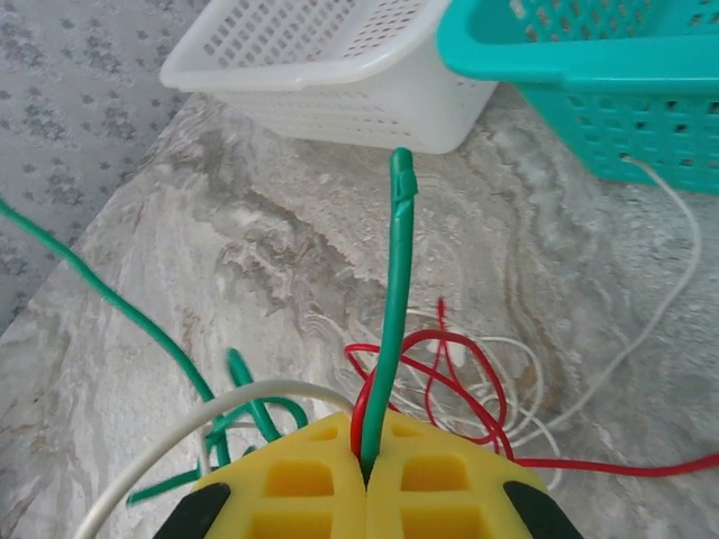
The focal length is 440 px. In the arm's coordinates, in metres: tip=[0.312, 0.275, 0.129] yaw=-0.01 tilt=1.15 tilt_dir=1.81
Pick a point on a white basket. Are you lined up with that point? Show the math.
White basket: at (351, 72)
Going straight down, the gripper lands at: (509, 505)
Offset right in the picture: about -0.004 m
Offset up in the picture: about 0.154 m
Picture right, in the arm's axes = (cos(yaw), sin(yaw)) = (cos(-0.01), sin(-0.01)) = (1.000, -0.010)
Picture up, in the arm's axes = (-sin(yaw), cos(yaw)) = (0.010, 1.000)
Move = offset right * picture right + offset up * picture up = -0.004 * (1.000, -0.010) + 0.154 * (0.010, 1.000) = (-0.002, 0.154) m
Target = tip + move = (0.312, 0.275) + (-0.002, 0.154) = (0.310, 0.429) m
Distance to move = sqrt((-0.002)^2 + 0.154^2) = 0.154 m
Lined up (within 0.02 m)? 0.154 >= 0.02, so no
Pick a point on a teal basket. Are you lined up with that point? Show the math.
Teal basket: at (620, 73)
Going straight down, the gripper lands at: (509, 505)
Offset right in the picture: about 0.078 m
Offset up in the picture: about 0.083 m
Picture right, in the arm's axes = (cos(yaw), sin(yaw)) = (cos(-0.01), sin(-0.01)) = (1.000, -0.010)
Picture up, in the arm's axes = (-sin(yaw), cos(yaw)) = (0.010, 1.000)
Move = offset right * picture right + offset up * picture up = 0.078 * (1.000, -0.010) + 0.083 * (0.010, 1.000) = (0.079, 0.082) m
Target = tip + move = (0.312, 0.275) + (0.079, 0.082) = (0.391, 0.357) m
Distance to move = sqrt(0.079^2 + 0.082^2) = 0.114 m
Lined up (within 0.02 m)? 0.114 >= 0.02, so no
